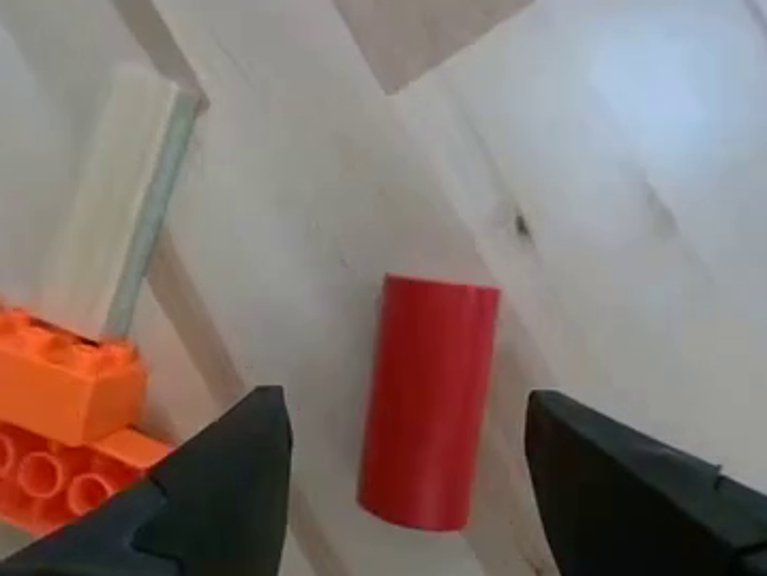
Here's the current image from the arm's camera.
The physical width of the red cylinder block @ 427,401 comes out to 2.7 cm.
In this photo, of the pale wooden bar @ 127,180 and the red cylinder block @ 427,401, the more distant one is the pale wooden bar.
The true length of the red cylinder block @ 427,401, not its pixel size, is 5.9 cm.
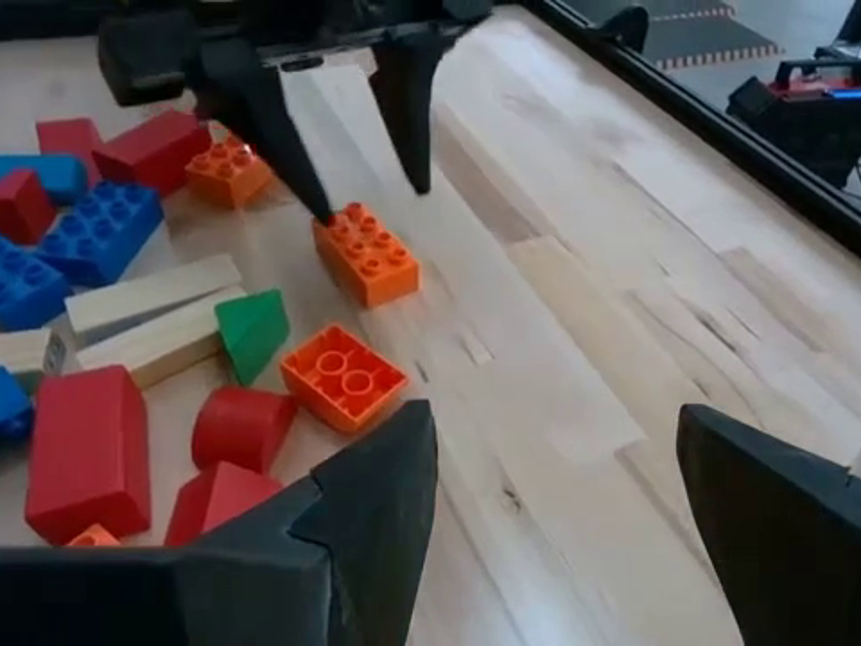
The physical width of the orange brick @ 366,248 comes out to 4.3 cm.
